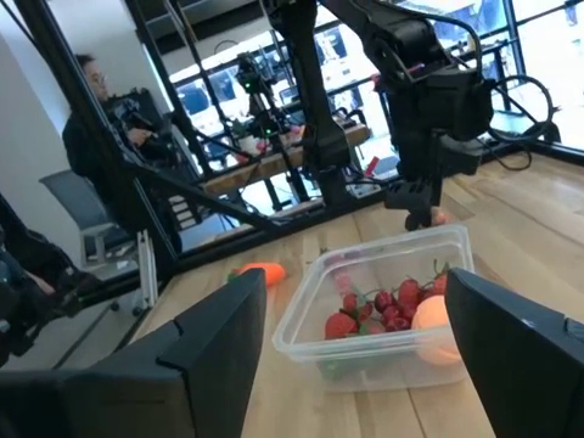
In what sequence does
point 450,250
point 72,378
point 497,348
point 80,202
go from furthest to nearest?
point 80,202, point 450,250, point 497,348, point 72,378

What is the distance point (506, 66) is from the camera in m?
3.869

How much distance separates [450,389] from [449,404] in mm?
15

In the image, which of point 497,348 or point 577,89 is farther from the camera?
point 577,89

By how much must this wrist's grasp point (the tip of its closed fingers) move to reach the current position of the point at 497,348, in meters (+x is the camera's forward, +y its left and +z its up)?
(-0.029, -0.022, -0.008)

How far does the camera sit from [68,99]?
0.682 m

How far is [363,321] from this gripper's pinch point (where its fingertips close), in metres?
0.302

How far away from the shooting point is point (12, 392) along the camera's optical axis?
1.44 inches

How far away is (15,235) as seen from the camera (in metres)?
0.738

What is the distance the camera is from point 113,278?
32.96 inches

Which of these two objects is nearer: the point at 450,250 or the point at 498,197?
the point at 450,250

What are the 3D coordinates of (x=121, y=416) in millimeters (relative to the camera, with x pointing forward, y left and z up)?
(43, 18, -21)

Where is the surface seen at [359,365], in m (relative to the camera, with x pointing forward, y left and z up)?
(0.311, -0.054, -0.117)

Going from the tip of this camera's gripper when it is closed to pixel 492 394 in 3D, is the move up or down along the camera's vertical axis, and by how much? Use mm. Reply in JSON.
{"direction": "down", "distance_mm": 19}

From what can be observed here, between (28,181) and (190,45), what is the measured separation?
1.984 m

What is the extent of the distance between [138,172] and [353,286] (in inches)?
19.32

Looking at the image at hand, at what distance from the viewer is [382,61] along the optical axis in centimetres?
46.0

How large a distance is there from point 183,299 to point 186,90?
352.9cm

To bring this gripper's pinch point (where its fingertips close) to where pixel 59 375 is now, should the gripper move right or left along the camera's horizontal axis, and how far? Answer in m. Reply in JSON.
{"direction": "left", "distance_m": 0.041}

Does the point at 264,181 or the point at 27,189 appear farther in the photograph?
the point at 27,189

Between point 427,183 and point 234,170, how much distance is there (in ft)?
4.954

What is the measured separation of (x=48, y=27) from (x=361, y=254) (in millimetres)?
610

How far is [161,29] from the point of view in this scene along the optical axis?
13.581 ft

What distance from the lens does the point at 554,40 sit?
3586mm

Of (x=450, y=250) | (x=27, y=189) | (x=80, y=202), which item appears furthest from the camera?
(x=27, y=189)

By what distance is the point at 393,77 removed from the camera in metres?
0.458

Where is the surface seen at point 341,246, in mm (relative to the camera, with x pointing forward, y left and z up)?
(636, -81, -44)
